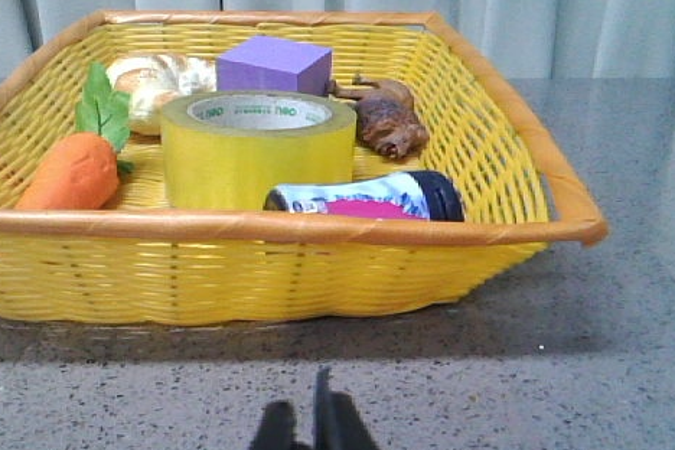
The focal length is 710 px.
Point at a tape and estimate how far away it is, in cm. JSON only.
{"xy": [256, 147], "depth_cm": 35.7}
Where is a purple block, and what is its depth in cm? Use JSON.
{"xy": [273, 64], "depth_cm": 45.8}
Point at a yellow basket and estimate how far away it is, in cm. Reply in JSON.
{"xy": [215, 270], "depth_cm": 26.1}
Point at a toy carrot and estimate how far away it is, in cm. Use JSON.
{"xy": [71, 172], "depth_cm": 36.9}
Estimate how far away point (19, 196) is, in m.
0.378
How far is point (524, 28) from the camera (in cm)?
71.1
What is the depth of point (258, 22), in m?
0.578
